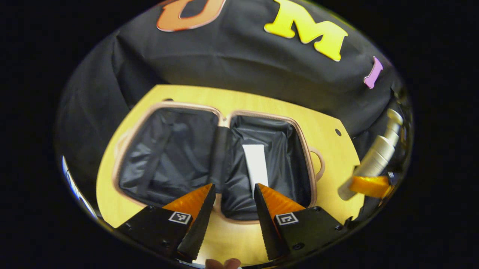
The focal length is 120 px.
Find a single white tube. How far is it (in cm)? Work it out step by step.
Pixel: (256, 164)
Endpoints: (247, 169), (266, 165)
Size in pixels = sqrt((266 - 247)^2 + (169 - 165)^2) = 19 px
Actual size: about 4.8 cm
Distance = focal length * actual size / size in pixels = 120 * 4.8 / 19 = 30.3 cm
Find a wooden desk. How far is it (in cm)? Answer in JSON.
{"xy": [329, 127], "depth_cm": 50.5}
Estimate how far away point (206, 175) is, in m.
0.225
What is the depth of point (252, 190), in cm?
24.7
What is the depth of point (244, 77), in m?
0.422
